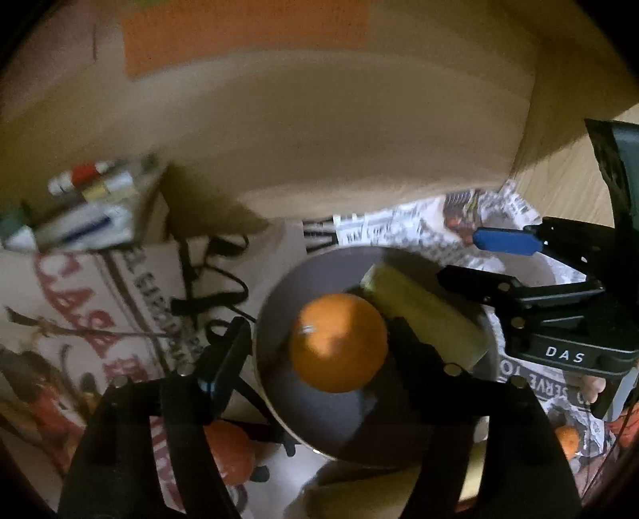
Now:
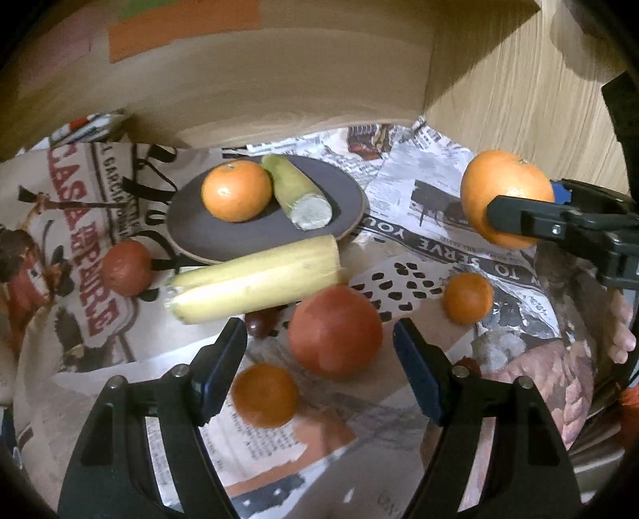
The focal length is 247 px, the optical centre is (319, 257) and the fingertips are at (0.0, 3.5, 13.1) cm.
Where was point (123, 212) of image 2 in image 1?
[177, 339]
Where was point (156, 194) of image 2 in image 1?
[219, 298]
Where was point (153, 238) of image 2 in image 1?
[239, 391]
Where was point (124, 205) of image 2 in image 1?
[177, 332]
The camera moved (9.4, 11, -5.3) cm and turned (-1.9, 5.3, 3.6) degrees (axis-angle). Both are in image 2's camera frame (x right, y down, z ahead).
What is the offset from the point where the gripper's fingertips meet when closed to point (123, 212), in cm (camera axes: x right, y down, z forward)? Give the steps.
Same point in image 1: (177, 339)
Lens distortion: too large to triangulate
Depth ≈ 19.6 cm
Right of the camera ≈ -20.7 cm
Down from the camera ≈ -4.7 cm
From the fingertips = (right, down, depth) − fingertips = (-20.7, -4.7, 19.6) − (0.0, 3.5, 13.1) = (-20.7, -8.2, 6.5) cm
Would closing now pinch that exact spot? no
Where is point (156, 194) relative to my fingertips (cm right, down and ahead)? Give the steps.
Same point in image 1: (219, 298)
Lens distortion: too large to triangulate
Depth ≈ 24.0 cm
Right of the camera ≈ -19.4 cm
Down from the camera ≈ -7.6 cm
From the fingertips = (right, down, depth) − fingertips = (-19.4, -7.6, 24.0) − (0.0, 3.5, 13.1) = (-19.4, -11.1, 10.9) cm
Would closing now pinch that exact spot? no
